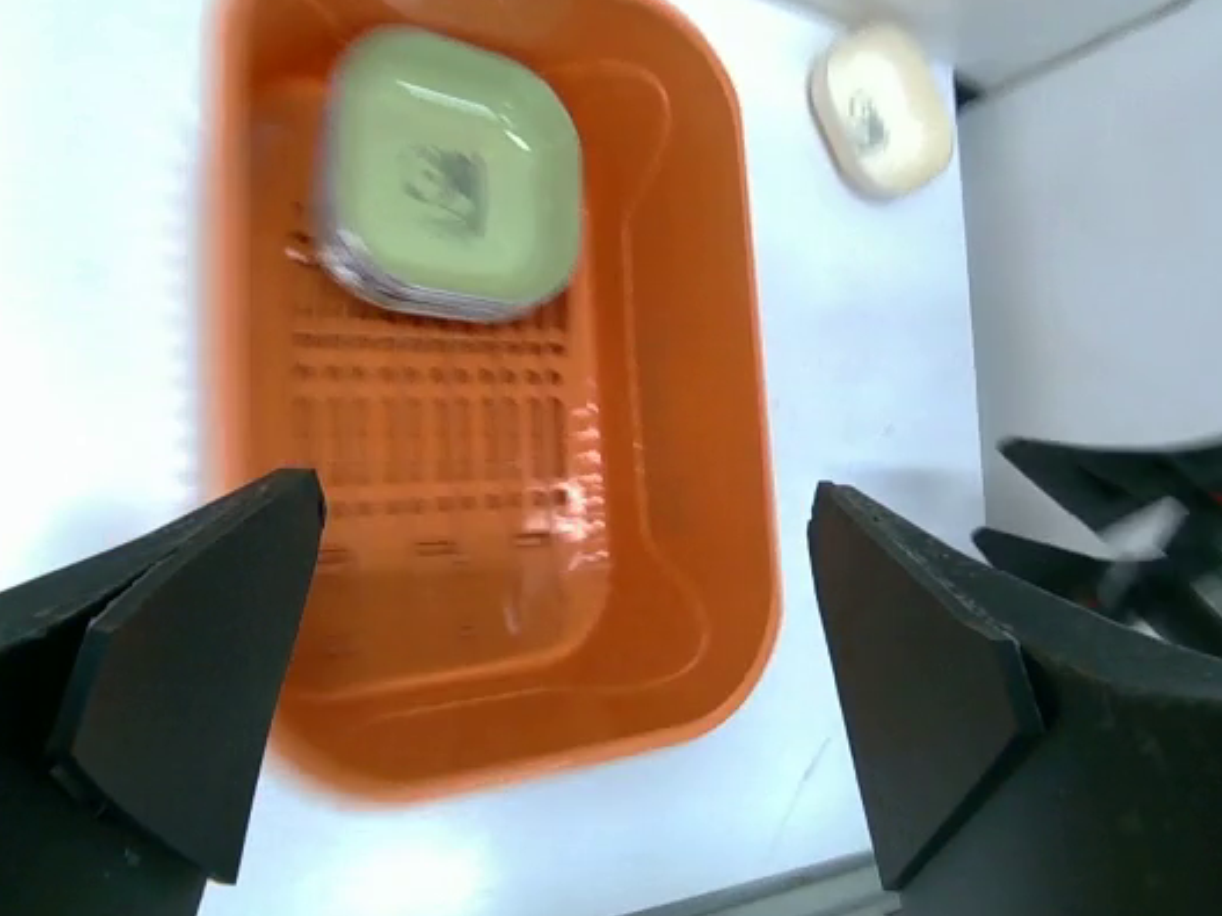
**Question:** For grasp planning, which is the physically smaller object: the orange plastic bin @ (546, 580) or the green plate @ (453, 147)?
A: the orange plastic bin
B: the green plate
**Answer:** B: the green plate

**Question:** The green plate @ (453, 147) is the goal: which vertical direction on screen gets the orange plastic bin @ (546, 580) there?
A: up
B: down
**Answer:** A: up

